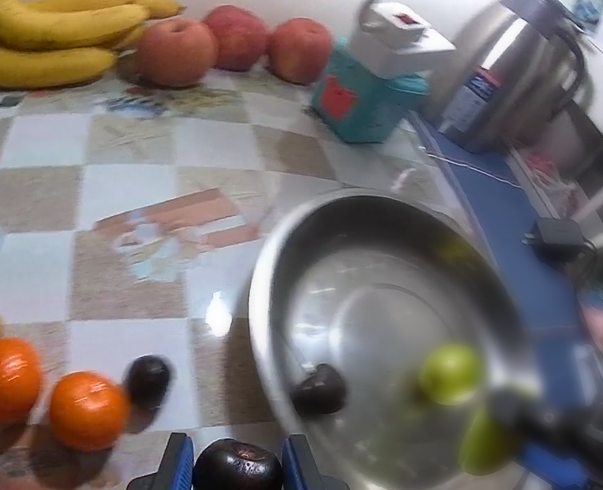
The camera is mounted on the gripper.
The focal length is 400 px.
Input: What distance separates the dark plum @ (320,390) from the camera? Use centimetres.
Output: ~19.5 cm.
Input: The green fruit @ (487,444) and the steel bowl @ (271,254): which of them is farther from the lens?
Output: The steel bowl.
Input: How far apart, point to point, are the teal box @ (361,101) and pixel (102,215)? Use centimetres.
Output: ~24.4 cm.
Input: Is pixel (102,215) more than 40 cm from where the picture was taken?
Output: No.
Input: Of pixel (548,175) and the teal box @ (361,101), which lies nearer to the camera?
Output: The teal box @ (361,101).
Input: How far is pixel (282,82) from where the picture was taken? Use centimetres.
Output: ~42.1 cm.
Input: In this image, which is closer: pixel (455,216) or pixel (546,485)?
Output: Pixel (546,485).
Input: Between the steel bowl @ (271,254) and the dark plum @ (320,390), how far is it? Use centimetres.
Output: ~7.7 cm.
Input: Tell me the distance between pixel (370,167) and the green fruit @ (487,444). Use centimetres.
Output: ~26.6 cm.
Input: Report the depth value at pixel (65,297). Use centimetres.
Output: ~18.7 cm.
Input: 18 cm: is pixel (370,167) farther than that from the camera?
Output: Yes.
